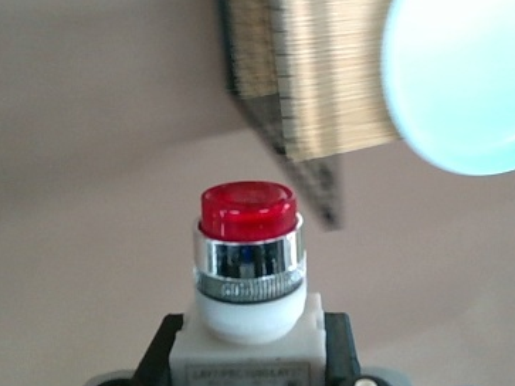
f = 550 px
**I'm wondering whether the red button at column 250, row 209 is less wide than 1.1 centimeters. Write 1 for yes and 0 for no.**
0

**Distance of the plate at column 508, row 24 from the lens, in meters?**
0.36 meters.

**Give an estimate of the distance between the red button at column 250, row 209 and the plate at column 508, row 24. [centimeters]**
30 centimeters.

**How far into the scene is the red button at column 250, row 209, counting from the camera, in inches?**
5 inches.

